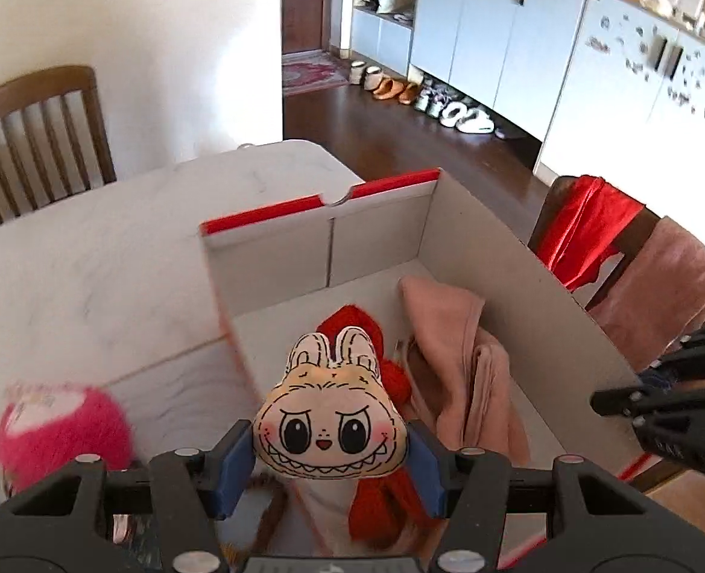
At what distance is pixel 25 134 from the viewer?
846 mm

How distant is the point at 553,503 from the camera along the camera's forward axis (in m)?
0.080

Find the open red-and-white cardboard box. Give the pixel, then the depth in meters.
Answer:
[503, 283], 0.344 meters

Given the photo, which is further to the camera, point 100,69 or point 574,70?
point 574,70

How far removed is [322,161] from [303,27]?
2.733m

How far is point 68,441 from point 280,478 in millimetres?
144

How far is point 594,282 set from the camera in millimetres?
628

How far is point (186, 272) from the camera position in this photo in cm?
41.6

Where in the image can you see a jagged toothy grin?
(325,470)

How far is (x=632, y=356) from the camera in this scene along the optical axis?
1.796 ft

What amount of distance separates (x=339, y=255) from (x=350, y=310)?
2.17 inches

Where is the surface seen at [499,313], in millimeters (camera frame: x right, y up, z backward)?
(120, -21, -357)

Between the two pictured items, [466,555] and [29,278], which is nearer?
[466,555]

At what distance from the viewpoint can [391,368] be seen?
0.297 m

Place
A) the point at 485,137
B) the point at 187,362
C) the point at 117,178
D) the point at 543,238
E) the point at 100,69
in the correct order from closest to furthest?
the point at 187,362, the point at 543,238, the point at 100,69, the point at 117,178, the point at 485,137

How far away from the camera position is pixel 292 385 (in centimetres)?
13.7

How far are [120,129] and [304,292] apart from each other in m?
1.002

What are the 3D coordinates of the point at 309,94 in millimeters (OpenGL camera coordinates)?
(-236, 1121, -2460)

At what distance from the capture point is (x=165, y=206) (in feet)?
1.581
